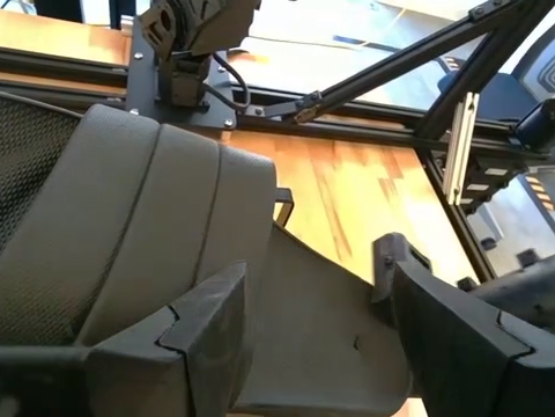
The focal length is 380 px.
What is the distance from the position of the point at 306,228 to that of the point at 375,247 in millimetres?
194

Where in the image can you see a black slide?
(132,220)

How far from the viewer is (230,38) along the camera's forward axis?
0.368 m

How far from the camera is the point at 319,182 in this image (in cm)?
46.2

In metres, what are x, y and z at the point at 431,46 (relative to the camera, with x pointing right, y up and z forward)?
(0.173, 0.180, 0.415)

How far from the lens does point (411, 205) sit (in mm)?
486

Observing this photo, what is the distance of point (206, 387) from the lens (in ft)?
0.226

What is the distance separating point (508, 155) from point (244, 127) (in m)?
0.448

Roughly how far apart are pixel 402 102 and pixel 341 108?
11.2 cm

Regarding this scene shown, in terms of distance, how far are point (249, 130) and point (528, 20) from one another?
342 mm

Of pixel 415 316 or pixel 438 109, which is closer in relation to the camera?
pixel 415 316

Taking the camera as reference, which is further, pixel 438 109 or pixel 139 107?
pixel 438 109

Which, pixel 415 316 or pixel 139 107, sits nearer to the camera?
pixel 415 316

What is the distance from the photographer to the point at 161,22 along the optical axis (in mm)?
360

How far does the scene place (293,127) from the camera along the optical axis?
48.9 cm

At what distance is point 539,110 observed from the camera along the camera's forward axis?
62.1 centimetres

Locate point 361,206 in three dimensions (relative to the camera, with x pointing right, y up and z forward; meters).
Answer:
(0.103, 0.002, 0.458)

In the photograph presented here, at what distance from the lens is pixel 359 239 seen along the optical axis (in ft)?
1.400
